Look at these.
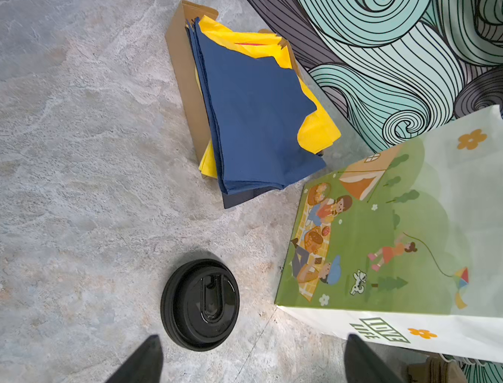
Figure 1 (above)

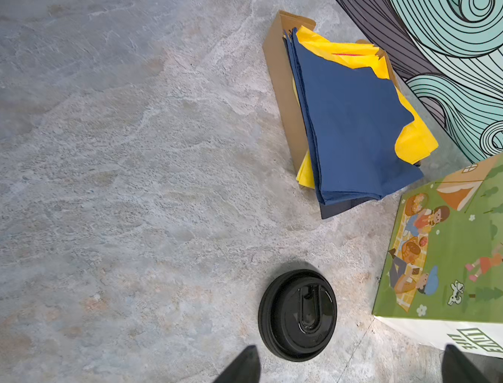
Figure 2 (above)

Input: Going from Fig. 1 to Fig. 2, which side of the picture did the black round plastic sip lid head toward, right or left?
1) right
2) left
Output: 1
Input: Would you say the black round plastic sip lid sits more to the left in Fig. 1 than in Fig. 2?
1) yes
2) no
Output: 1
